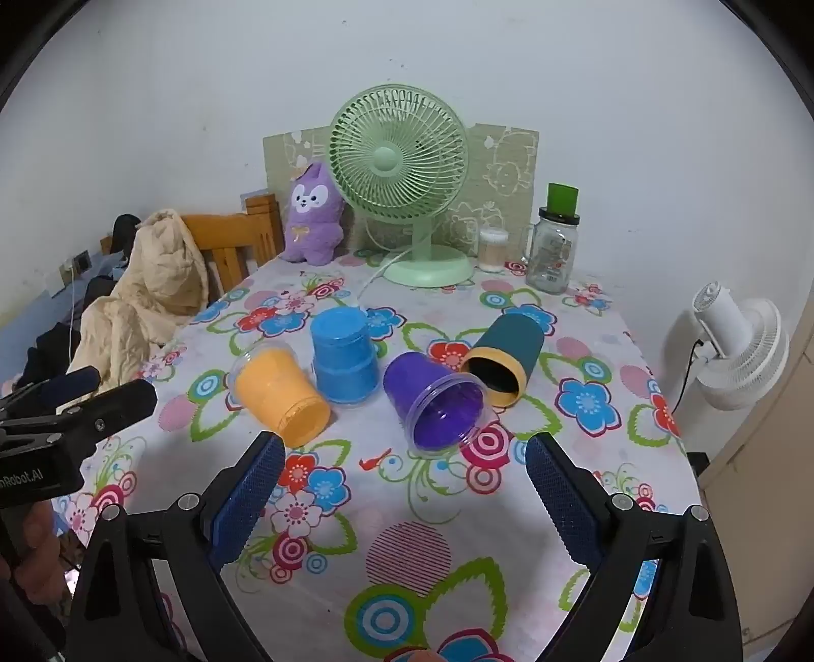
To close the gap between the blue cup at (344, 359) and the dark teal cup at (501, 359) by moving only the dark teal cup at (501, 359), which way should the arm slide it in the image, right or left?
left
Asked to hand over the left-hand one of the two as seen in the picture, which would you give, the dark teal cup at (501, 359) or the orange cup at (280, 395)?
the orange cup
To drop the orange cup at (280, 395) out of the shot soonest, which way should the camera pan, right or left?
right
